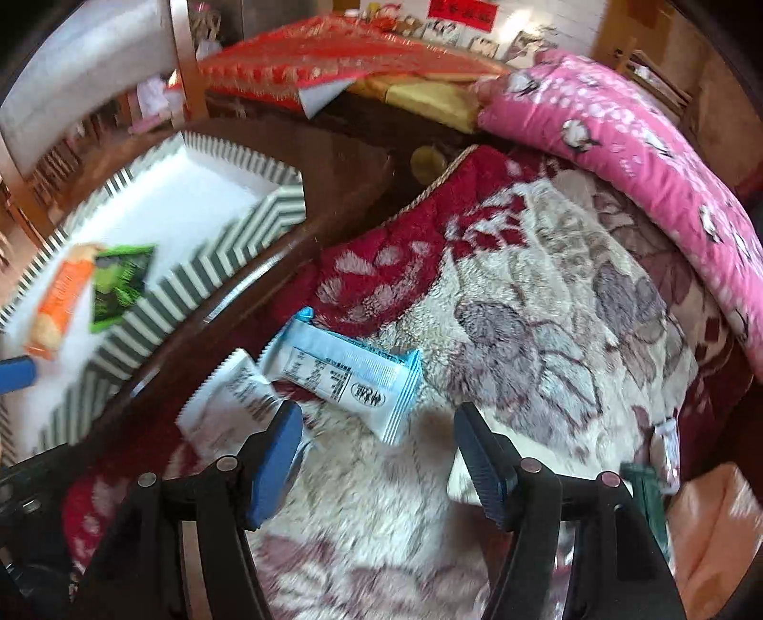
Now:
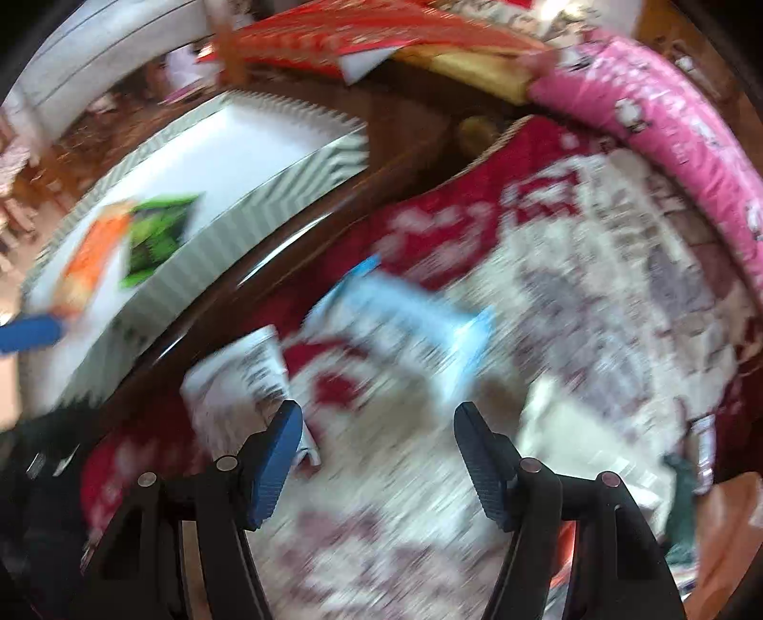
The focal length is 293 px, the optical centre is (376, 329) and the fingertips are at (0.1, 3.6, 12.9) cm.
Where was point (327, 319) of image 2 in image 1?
[277, 360]
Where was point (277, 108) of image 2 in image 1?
[228, 154]
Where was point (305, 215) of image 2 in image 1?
[258, 260]
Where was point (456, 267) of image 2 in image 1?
[393, 307]
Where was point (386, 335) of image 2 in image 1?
[328, 375]
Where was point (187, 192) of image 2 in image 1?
[147, 241]
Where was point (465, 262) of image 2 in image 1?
[402, 301]
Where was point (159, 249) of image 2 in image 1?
[125, 294]
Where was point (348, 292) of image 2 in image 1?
[294, 335]
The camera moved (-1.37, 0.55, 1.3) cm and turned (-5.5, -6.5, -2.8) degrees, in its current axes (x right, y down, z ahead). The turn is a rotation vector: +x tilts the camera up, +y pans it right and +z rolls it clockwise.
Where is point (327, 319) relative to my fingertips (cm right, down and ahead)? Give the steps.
Same point in image 1: (277, 360)
Lens distortion: too large to triangulate
Depth by eye: about 14.2 cm
Right of the camera = (x - centre x) * depth / focal length = (327 - 376) * 14.2 / 293 = -2.4 cm
Down from the camera = (y - centre y) * depth / focal length = (319 - 329) * 14.2 / 293 = -0.5 cm
From the fingertips = (right, down, depth) - fingertips = (-2.4, -0.5, 14.2) - (0.1, 3.6, 12.9) = (-2.5, -4.1, 1.3) cm
Would the fingertips close on that exact spot? no
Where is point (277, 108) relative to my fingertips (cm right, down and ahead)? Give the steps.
Same point in image 1: (228, 154)
Lens distortion: too large to triangulate
Depth by eye: about 19.0 cm
Right of the camera: about -8.6 cm
Down from the camera: about -19.1 cm
From the fingertips = (right, down, depth) - fingertips = (-8.6, -19.1, 19.0) - (0.1, 3.6, 12.9) = (-8.7, -22.7, 6.1) cm
Would the fingertips close on that exact spot? no
